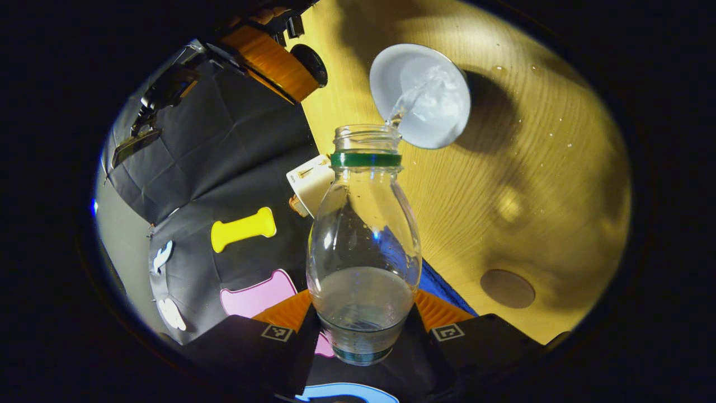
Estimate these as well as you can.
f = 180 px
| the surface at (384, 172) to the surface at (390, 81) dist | 10 cm |
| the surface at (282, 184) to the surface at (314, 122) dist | 29 cm |
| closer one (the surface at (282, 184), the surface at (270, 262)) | the surface at (270, 262) |
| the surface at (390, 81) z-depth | 11 cm |
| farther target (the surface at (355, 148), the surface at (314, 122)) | the surface at (314, 122) |
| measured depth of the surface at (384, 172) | 8 cm |
